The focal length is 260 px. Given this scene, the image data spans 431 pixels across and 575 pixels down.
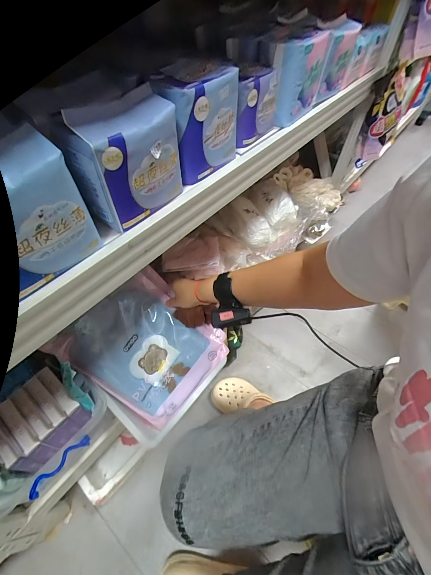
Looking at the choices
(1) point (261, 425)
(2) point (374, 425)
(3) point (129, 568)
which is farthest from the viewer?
(3) point (129, 568)

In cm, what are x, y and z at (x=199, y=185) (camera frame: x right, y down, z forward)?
(-2.5, -15.9, 40.7)

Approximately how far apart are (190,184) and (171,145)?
0.265 ft

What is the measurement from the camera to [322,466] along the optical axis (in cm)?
33.2

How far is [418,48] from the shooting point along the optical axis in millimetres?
621

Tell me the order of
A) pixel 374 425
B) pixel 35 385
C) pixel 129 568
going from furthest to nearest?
pixel 129 568, pixel 35 385, pixel 374 425

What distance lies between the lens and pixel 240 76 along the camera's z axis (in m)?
0.410

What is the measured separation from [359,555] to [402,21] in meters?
1.073

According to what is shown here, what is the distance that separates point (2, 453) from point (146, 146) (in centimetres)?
52.8

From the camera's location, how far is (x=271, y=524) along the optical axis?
0.330m

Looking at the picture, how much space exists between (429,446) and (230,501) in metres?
0.267

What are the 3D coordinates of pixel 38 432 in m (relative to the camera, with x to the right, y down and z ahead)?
(-0.306, 0.249, 0.449)

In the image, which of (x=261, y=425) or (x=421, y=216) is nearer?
(x=421, y=216)

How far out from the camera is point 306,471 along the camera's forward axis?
33.3 cm

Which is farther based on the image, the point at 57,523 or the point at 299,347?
the point at 299,347

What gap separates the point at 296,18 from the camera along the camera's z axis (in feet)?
1.681

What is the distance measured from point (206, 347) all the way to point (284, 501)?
0.321 metres

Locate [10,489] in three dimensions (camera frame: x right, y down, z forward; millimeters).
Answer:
(-340, 335, 430)

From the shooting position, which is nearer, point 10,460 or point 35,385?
point 10,460

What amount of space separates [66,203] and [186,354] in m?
0.421

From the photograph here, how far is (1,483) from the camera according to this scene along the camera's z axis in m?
0.414

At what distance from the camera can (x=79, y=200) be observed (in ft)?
0.882

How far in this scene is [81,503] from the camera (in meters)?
0.662
